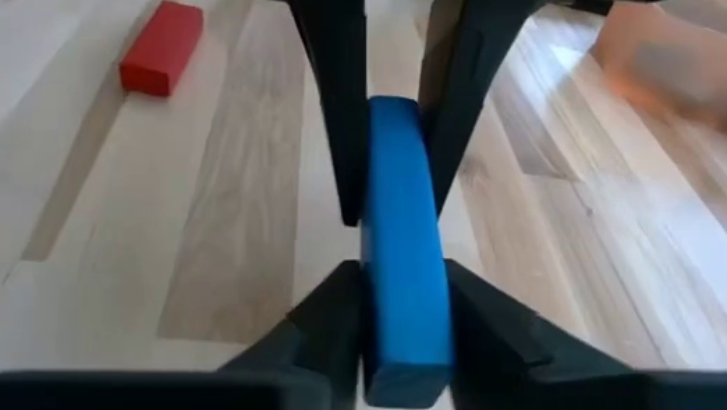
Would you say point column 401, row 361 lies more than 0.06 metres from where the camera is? yes
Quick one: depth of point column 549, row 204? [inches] 10.1 inches
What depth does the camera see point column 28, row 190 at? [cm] 17.6 centimetres
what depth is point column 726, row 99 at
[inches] 14.3 inches
